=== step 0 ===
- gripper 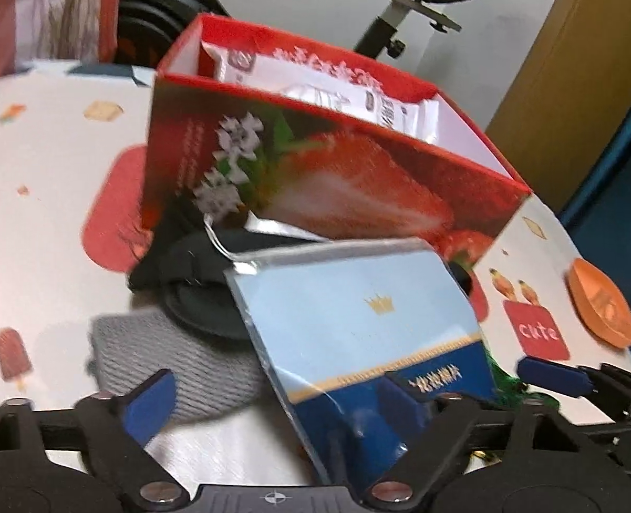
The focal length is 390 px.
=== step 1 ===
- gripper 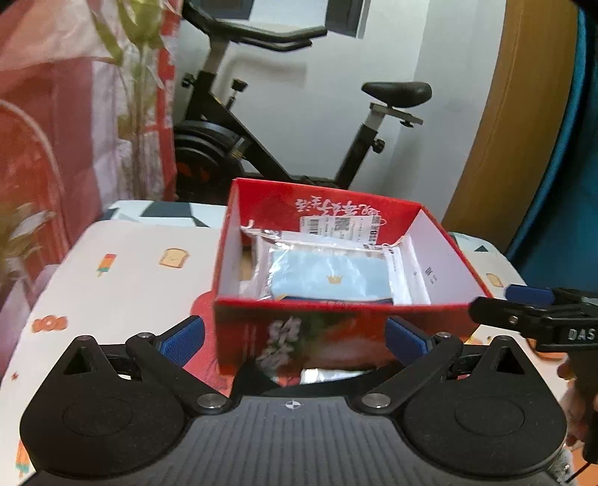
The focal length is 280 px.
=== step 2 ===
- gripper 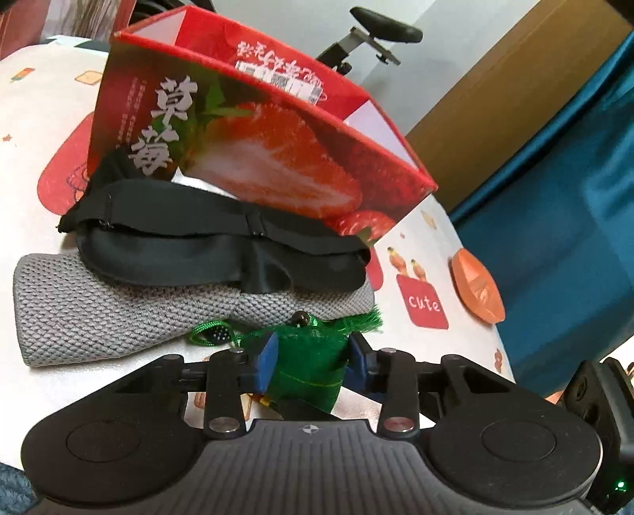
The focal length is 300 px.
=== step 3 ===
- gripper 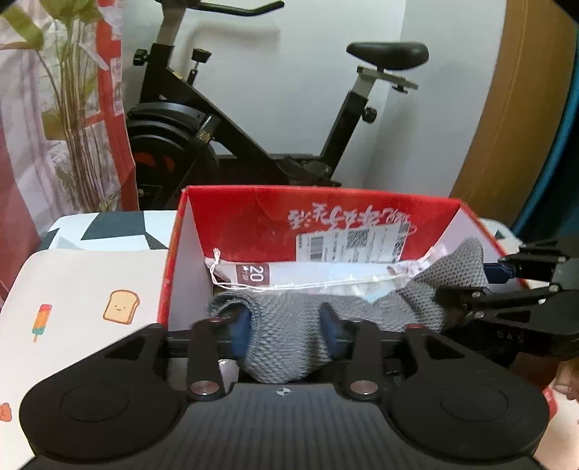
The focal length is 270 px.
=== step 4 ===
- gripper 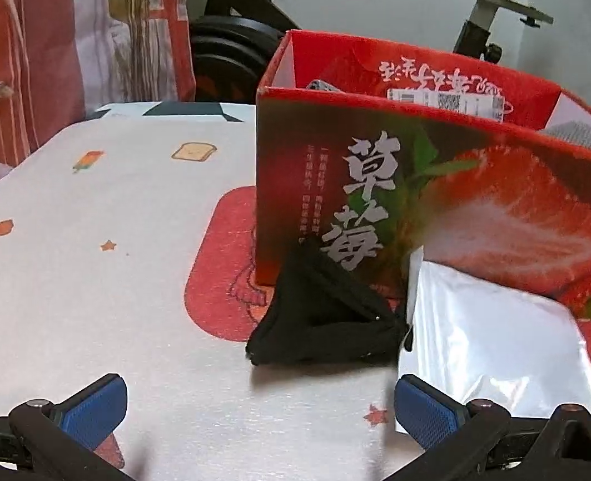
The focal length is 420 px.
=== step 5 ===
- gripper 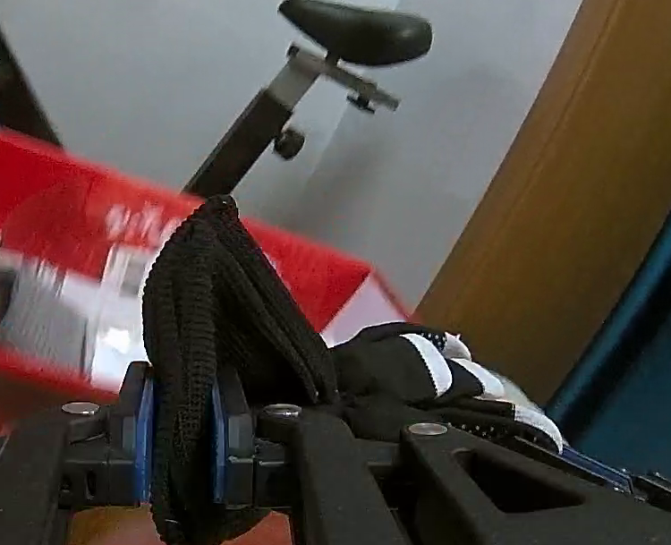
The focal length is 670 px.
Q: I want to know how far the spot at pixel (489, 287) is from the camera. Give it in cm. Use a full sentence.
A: The distance from the camera to the spot at pixel (489, 287) is 90.5 centimetres.
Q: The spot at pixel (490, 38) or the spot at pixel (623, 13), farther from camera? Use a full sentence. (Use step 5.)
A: Checking the spot at pixel (490, 38) against the spot at pixel (623, 13), the farther from the camera turns out to be the spot at pixel (490, 38).
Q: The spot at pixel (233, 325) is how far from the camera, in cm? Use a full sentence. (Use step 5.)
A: Relative to the camera, the spot at pixel (233, 325) sits at a depth of 14.7 centimetres.
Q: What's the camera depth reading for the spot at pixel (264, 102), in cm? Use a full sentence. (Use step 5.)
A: In camera coordinates, the spot at pixel (264, 102) has a depth of 101.4 centimetres.
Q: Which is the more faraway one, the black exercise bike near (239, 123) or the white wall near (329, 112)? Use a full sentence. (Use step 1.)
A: Of the two, the black exercise bike near (239, 123) and the white wall near (329, 112), the farther is the white wall.
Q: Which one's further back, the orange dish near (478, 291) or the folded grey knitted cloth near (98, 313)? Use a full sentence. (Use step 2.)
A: Of the orange dish near (478, 291) and the folded grey knitted cloth near (98, 313), the more remote from the camera is the orange dish.
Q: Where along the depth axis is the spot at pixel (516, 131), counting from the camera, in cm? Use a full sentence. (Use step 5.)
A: As far as I can tell, the spot at pixel (516, 131) is 90.1 centimetres from the camera.
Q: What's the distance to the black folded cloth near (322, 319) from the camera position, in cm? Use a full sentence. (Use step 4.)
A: The black folded cloth near (322, 319) has a depth from the camera of 21.7 centimetres.
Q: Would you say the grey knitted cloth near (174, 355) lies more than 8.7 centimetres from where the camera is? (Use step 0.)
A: yes
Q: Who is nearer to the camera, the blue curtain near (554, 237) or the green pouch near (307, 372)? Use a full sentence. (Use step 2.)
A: The nearer to the camera, of the blue curtain near (554, 237) and the green pouch near (307, 372), is the green pouch.
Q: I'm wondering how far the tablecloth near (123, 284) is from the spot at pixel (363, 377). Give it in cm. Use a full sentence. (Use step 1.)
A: Going straight from the spot at pixel (363, 377) to the tablecloth near (123, 284) covers 33.6 centimetres.
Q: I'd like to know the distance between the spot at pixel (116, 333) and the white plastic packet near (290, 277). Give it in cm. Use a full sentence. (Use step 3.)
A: The Euclidean distance from the spot at pixel (116, 333) to the white plastic packet near (290, 277) measures 19.2 centimetres.
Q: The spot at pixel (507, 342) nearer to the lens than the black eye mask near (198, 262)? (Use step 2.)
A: no
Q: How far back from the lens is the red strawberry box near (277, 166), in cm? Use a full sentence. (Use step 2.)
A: The depth of the red strawberry box near (277, 166) is 22.2 centimetres.
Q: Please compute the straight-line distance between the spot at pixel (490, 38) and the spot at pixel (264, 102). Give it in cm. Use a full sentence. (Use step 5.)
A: The distance separating the spot at pixel (490, 38) and the spot at pixel (264, 102) is roughly 38.1 centimetres.
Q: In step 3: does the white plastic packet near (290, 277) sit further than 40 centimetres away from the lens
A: no
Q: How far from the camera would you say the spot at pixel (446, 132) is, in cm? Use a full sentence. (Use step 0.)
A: Seen from the camera, the spot at pixel (446, 132) lies at a depth of 41.7 centimetres.
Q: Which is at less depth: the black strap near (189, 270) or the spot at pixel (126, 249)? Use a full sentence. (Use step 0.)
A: Weighing the black strap near (189, 270) against the spot at pixel (126, 249) for camera distance, the nearer is the black strap near (189, 270).
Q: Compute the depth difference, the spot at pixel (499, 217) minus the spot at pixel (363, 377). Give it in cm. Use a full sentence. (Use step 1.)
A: Behind the spot at pixel (363, 377), at a greater camera distance, sits the spot at pixel (499, 217), by 46.7 centimetres.
